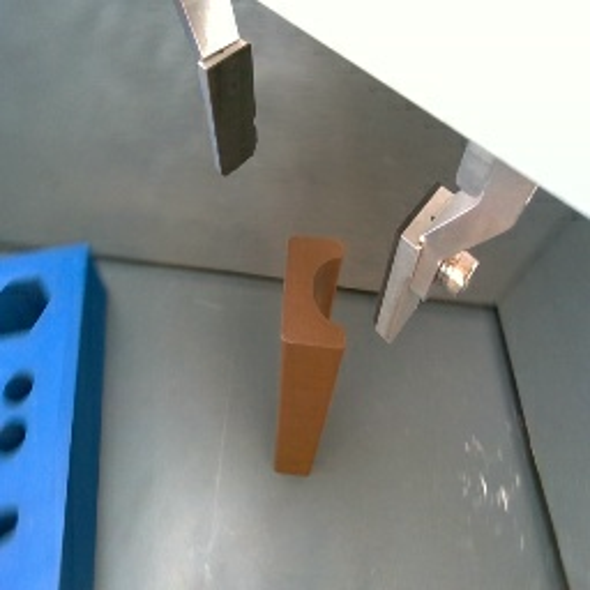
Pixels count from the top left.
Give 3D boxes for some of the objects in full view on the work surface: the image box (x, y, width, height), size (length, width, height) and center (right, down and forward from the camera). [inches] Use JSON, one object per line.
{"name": "brown wooden block", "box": [274, 237, 72, 238], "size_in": [1.9, 1.1, 5.9], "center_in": [0.1, 1.7, 9.0]}

